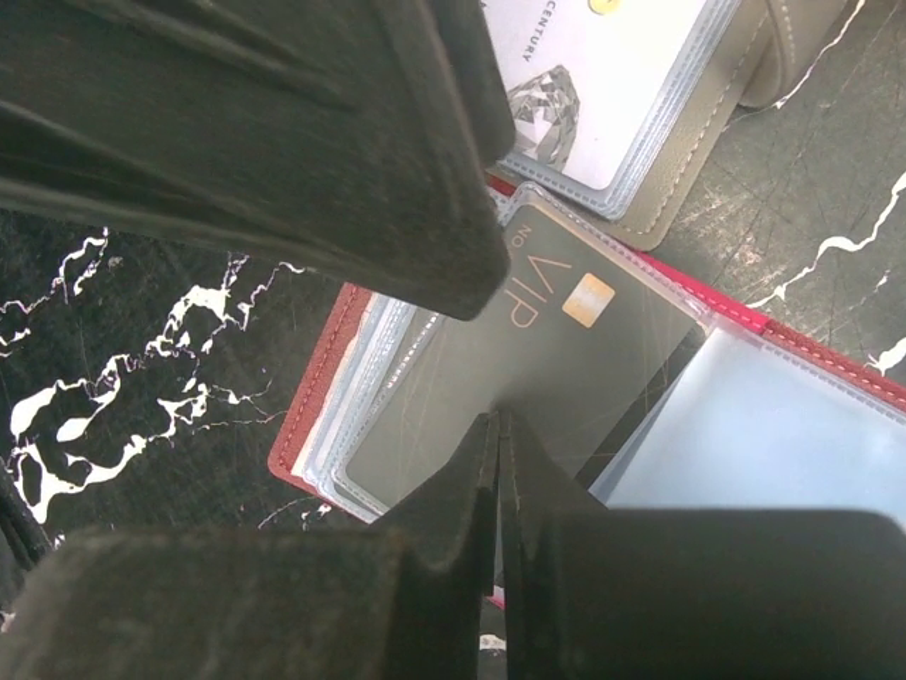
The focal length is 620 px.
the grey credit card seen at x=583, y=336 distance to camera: 147 millimeters
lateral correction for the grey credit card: Right
